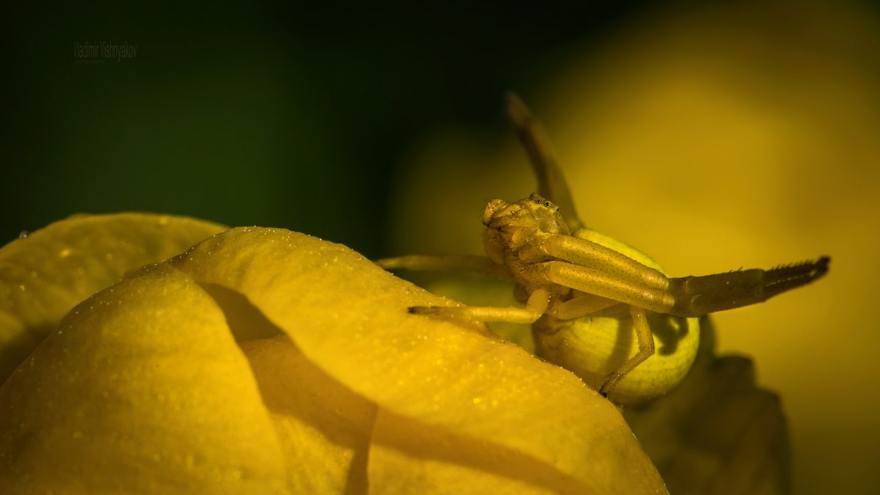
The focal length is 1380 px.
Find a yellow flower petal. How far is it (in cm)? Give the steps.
Location: (426, 358)
Edges: (204, 242), (661, 489)
Size in the image = sqrt((661 - 204)^2 + (489 - 242)^2) = 519 px
True size ≈ 1.5 cm
Distance = focal length * true size / size in the image = 1380 * 1.5 / 519 = 4.0 cm
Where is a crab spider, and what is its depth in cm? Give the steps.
Location: (591, 277)
Edges: (380, 259), (823, 274)
Size in the image = sqrt((823 - 380)^2 + (274 - 259)^2) = 443 px
True size ≈ 1.6 cm
Distance = focal length * true size / size in the image = 1380 * 1.6 / 443 = 5.0 cm
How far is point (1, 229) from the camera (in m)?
0.055
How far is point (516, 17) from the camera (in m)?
0.057
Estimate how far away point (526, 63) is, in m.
0.059
